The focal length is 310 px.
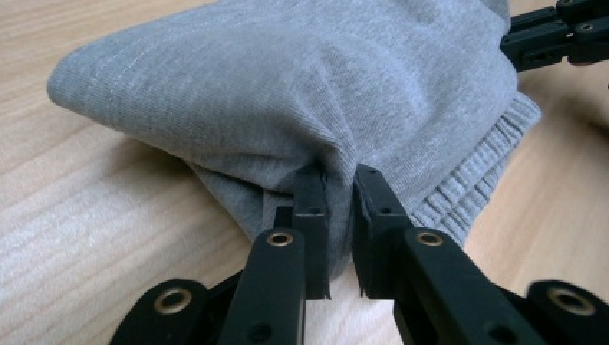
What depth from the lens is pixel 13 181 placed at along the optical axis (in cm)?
10.5

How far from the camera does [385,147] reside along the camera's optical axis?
0.10 meters

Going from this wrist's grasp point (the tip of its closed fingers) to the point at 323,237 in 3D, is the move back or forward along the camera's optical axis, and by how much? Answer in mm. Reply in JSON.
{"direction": "back", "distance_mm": 37}

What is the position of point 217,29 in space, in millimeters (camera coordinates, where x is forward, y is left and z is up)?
(102, 29, 47)

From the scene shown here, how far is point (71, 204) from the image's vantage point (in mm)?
108

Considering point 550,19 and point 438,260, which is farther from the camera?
point 550,19

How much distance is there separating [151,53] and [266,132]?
0.04m

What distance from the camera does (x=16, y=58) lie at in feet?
0.40

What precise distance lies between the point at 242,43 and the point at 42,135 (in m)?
0.08

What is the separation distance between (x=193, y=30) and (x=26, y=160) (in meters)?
0.07

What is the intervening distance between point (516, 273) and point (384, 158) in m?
0.11

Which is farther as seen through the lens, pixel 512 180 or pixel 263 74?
pixel 512 180

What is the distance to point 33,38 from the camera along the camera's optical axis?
12.7 cm

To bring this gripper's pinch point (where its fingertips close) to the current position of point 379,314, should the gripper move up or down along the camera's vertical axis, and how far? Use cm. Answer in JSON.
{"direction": "down", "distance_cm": 5.1}

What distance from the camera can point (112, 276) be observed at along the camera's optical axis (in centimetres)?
10.3

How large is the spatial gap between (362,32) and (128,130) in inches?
3.98

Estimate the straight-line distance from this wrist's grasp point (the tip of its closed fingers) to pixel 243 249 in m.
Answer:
0.04

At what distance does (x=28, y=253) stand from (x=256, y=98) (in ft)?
0.29

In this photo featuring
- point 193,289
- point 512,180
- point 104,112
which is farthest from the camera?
point 512,180

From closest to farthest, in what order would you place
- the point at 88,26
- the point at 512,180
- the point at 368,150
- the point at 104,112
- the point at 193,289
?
the point at 193,289 < the point at 104,112 < the point at 368,150 < the point at 88,26 < the point at 512,180

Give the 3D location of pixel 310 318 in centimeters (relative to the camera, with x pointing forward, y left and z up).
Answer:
(11.8, -0.2, -5.5)

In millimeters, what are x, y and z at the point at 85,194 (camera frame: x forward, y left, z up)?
(110, 78, -8)

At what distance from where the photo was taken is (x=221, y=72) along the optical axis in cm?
10.0

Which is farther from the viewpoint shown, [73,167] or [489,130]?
[489,130]

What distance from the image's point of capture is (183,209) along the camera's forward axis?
0.392ft

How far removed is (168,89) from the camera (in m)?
0.08

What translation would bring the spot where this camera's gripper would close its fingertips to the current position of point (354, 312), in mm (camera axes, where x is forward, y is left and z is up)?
(11, -10, -49)
